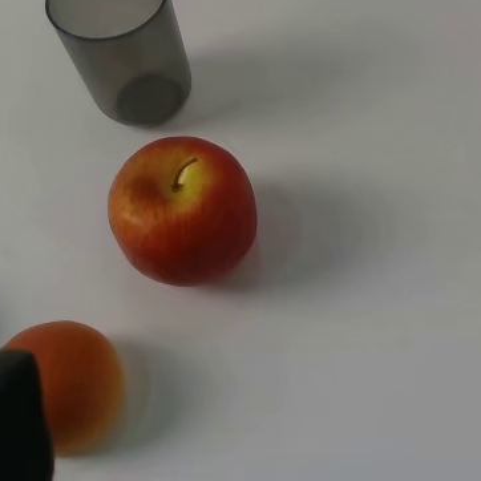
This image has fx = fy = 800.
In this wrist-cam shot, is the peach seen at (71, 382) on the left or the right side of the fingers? Easy: left.
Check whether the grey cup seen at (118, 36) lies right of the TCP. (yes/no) no
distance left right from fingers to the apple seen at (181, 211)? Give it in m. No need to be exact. My estimate is 0.08 m to the left.
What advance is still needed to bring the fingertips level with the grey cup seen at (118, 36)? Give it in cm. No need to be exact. Approximately 33 cm.
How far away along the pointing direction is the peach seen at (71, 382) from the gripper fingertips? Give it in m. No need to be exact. 0.22 m ahead.
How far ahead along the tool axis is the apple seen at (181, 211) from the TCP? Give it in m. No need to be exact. Close to 0.27 m.
